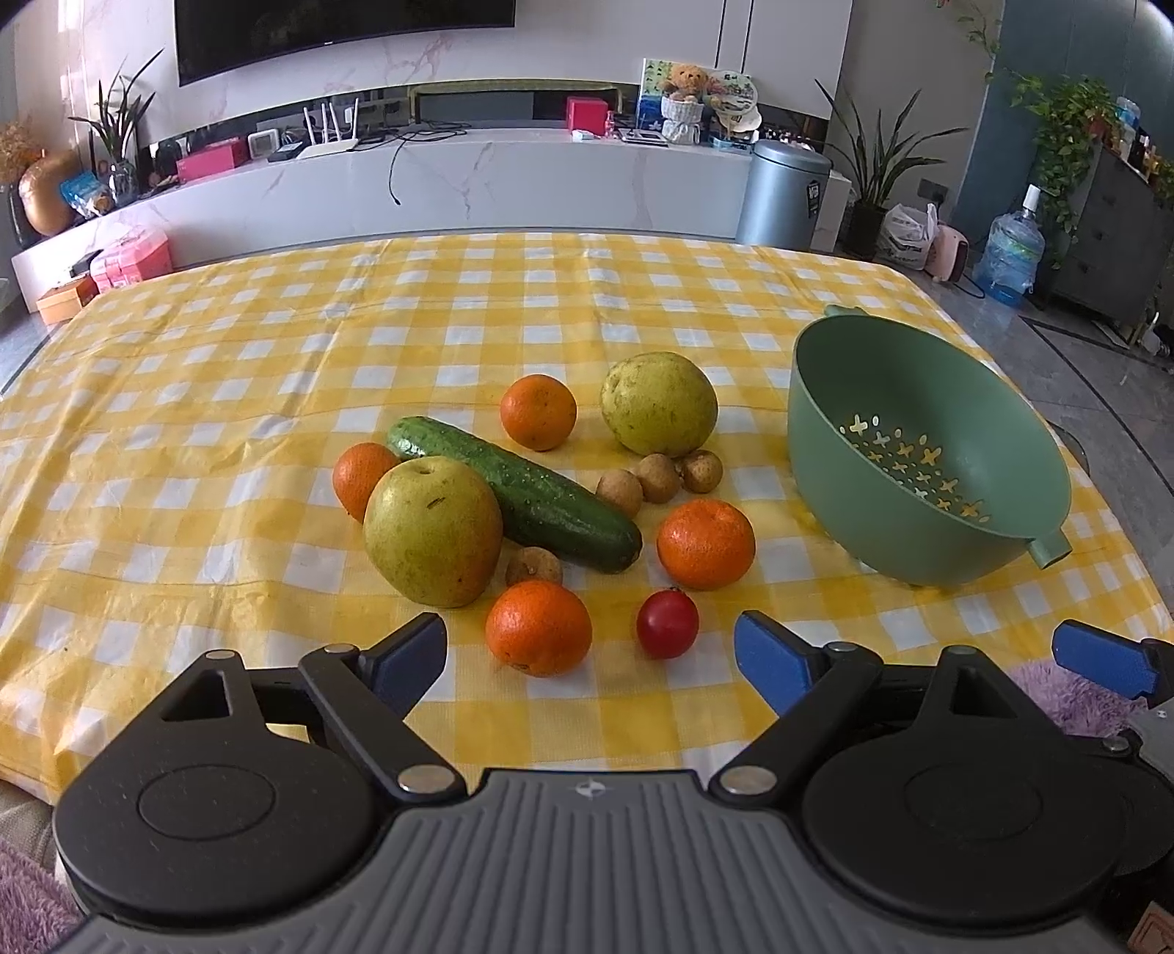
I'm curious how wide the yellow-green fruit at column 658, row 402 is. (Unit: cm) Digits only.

6.5

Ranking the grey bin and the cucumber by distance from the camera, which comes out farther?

grey bin

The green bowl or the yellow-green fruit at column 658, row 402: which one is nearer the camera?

yellow-green fruit

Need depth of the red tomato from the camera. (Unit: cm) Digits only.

23.0

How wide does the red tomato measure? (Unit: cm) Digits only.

2.7

